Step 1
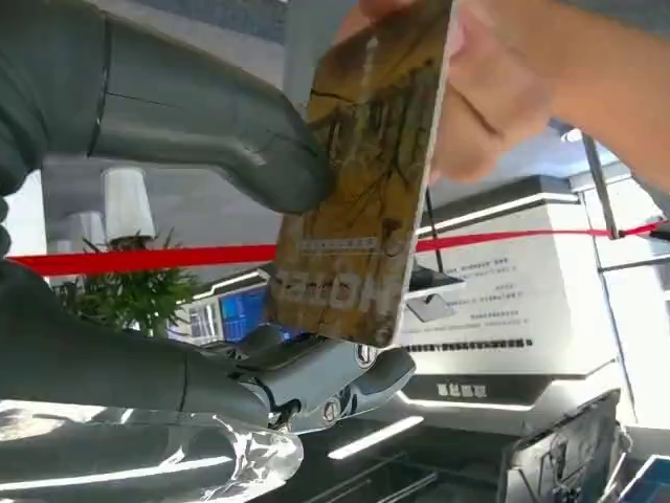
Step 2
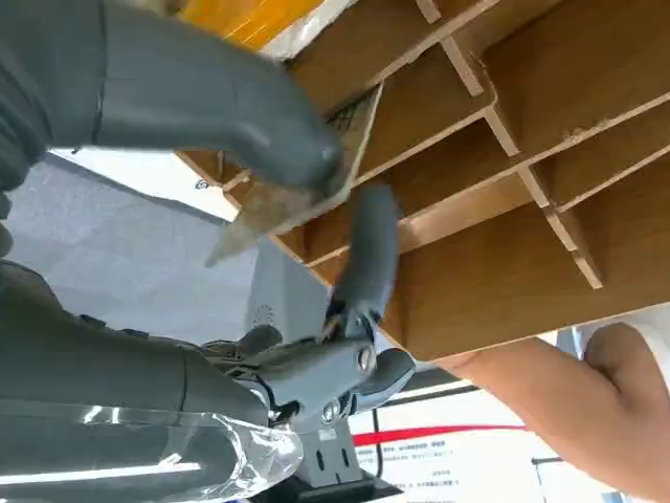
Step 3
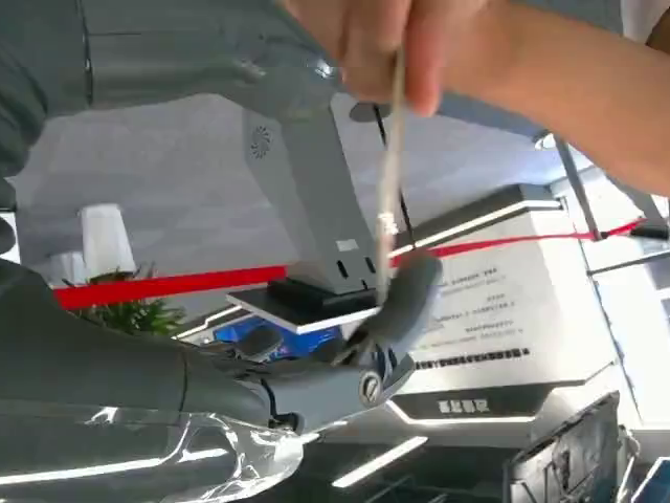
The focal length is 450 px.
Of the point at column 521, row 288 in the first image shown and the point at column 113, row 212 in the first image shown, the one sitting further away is the point at column 521, row 288 in the first image shown.
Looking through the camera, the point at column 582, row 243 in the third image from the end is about 5.42 metres away.
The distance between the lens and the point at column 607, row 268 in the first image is 5.66 metres.
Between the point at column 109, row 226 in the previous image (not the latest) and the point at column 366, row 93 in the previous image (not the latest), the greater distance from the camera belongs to the point at column 109, row 226 in the previous image (not the latest).
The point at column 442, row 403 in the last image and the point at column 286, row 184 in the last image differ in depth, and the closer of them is the point at column 286, row 184 in the last image.
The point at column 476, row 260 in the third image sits 5.47 metres from the camera.
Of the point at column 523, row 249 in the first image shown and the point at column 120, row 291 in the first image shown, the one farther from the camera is the point at column 523, row 249 in the first image shown.
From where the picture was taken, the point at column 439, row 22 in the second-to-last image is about 0.12 metres away.
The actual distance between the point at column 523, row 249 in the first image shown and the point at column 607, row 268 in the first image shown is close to 1.32 metres.
